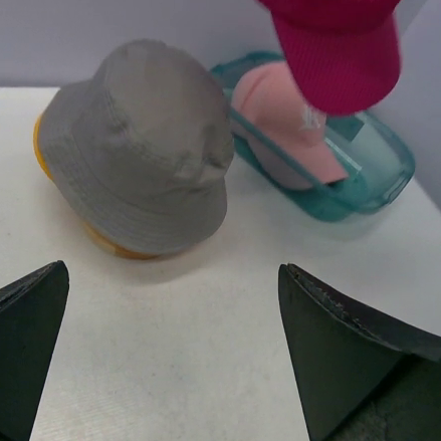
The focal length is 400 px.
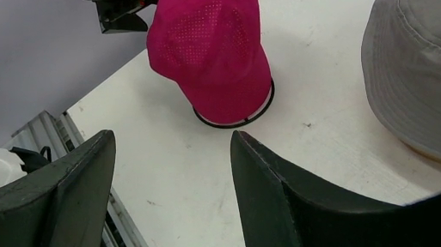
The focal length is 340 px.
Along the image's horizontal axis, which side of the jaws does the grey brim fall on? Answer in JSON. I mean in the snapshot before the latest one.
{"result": "left"}
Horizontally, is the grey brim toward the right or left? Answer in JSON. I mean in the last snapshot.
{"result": "right"}
